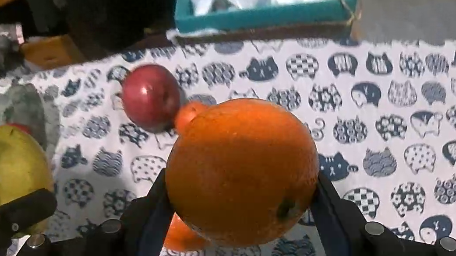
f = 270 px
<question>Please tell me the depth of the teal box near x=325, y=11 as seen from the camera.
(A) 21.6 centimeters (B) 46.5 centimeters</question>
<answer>B</answer>
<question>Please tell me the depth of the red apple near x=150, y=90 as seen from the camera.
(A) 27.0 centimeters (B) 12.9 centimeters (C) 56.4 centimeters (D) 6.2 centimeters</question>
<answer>A</answer>
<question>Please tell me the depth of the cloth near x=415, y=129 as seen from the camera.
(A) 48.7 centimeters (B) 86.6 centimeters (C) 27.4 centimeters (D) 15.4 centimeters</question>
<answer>C</answer>
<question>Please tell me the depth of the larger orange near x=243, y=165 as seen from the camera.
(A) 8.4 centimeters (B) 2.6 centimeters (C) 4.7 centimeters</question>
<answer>A</answer>
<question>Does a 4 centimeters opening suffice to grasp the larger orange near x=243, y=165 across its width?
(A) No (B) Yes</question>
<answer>A</answer>
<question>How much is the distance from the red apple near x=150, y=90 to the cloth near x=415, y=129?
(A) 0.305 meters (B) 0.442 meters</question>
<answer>A</answer>
